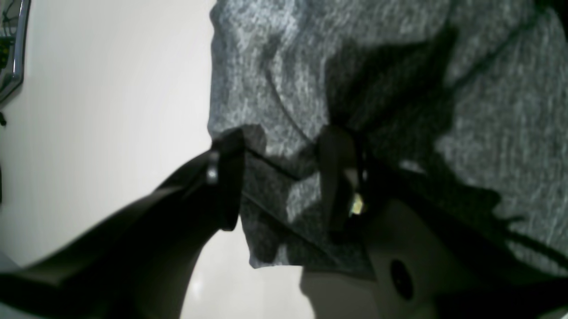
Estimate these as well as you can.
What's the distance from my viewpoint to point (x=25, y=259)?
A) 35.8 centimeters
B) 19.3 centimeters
A
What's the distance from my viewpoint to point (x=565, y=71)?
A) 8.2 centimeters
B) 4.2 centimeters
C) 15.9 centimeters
A
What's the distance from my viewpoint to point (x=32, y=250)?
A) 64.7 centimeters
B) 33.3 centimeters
B
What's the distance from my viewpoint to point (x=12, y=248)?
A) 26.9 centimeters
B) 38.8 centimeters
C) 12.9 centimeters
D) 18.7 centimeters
B
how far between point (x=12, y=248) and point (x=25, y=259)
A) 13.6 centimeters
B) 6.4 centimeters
B
